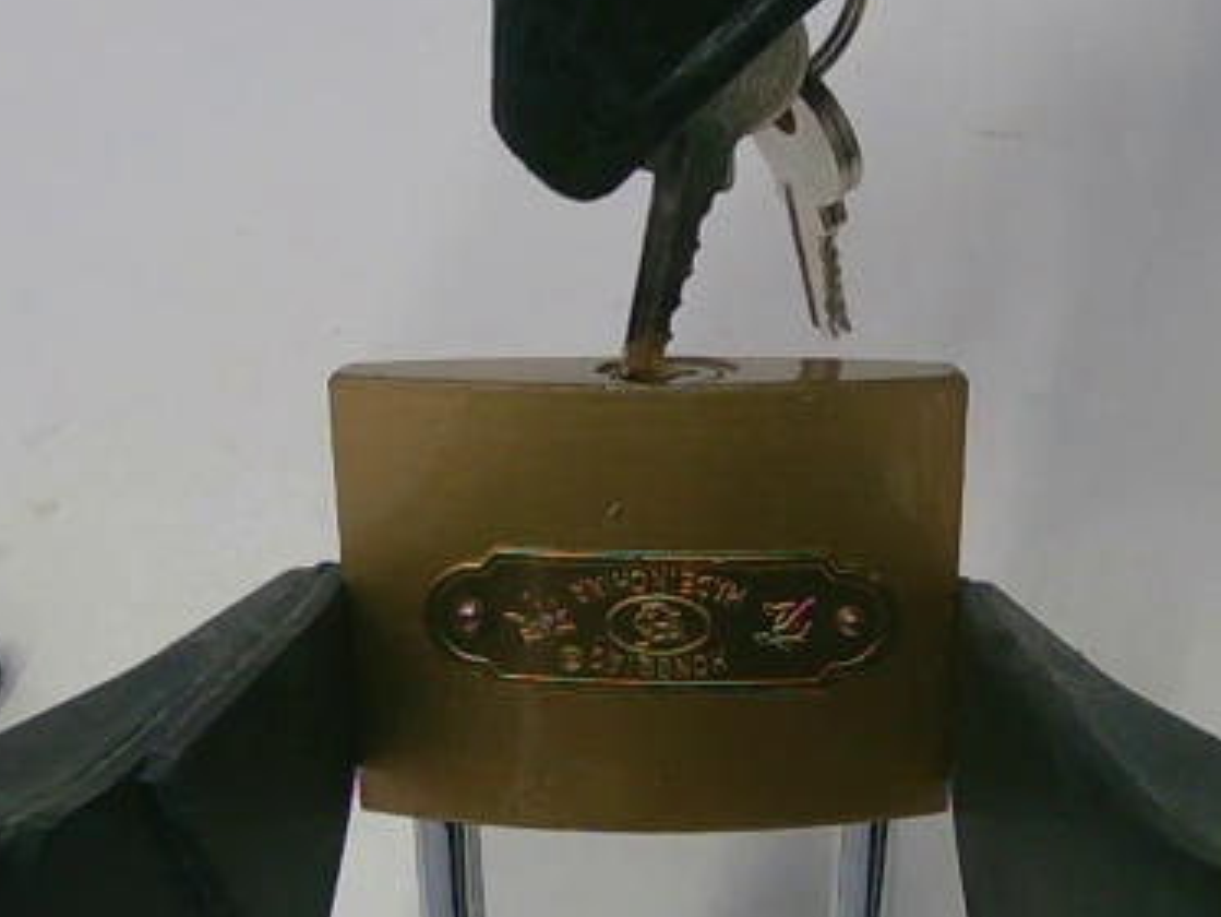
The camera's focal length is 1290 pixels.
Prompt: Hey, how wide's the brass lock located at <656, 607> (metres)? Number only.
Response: 0.064

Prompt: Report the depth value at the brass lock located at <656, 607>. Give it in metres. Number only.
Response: 0.132

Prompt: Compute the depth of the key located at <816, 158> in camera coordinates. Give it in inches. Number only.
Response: 5.7

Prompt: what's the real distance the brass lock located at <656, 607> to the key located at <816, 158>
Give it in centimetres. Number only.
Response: 5.3

